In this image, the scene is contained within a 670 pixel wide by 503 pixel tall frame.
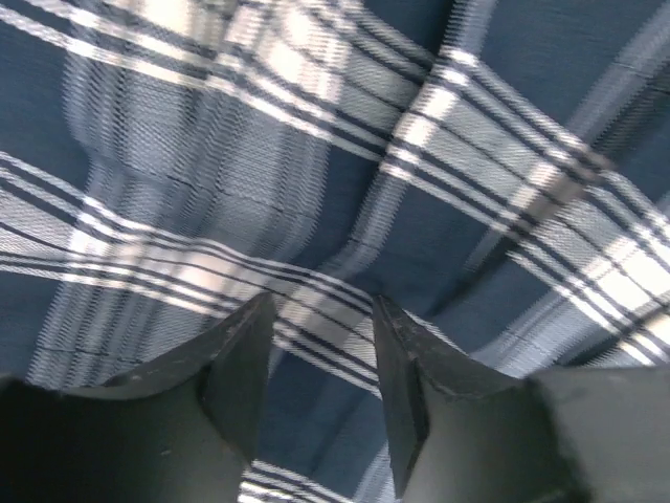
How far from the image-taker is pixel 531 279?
0.156m

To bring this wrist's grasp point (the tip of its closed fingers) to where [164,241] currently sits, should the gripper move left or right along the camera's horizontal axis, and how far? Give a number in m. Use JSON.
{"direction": "left", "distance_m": 0.053}

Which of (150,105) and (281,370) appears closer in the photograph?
(150,105)

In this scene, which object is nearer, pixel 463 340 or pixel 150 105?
pixel 150 105

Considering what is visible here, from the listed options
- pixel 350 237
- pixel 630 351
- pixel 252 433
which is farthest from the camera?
pixel 630 351

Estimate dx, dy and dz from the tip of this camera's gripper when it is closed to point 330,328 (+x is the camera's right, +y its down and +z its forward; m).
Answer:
(0.003, 0.012, 0.011)

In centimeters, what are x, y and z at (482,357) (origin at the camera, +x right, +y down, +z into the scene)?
(5.8, 4.1, 16.6)

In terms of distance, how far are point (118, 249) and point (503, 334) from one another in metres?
0.147

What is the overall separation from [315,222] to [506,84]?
0.244ft

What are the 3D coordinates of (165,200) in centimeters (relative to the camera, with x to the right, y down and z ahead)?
(-5.6, -1.8, 13.3)

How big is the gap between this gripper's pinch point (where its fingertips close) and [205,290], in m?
0.043

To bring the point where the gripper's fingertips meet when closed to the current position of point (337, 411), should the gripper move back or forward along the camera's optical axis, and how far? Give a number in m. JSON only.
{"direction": "forward", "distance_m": 0.024}

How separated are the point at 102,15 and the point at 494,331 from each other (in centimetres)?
16.7

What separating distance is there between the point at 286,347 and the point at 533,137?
11.6cm

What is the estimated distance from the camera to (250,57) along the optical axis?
0.386ft

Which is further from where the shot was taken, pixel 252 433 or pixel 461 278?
pixel 461 278

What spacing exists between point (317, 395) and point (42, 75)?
14.3 centimetres

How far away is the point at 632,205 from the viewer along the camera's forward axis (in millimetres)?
147

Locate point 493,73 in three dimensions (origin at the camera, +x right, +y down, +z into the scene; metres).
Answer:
(0.047, -0.056, 0.124)

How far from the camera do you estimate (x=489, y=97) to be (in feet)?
0.417

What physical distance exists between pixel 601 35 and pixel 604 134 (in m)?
0.032

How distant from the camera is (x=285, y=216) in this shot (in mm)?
137

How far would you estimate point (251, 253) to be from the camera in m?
0.145

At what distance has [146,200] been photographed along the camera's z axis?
133 mm

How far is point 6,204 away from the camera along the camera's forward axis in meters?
0.126

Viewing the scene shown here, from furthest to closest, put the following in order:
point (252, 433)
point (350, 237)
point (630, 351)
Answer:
point (630, 351) > point (350, 237) > point (252, 433)

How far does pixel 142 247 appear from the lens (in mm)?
140
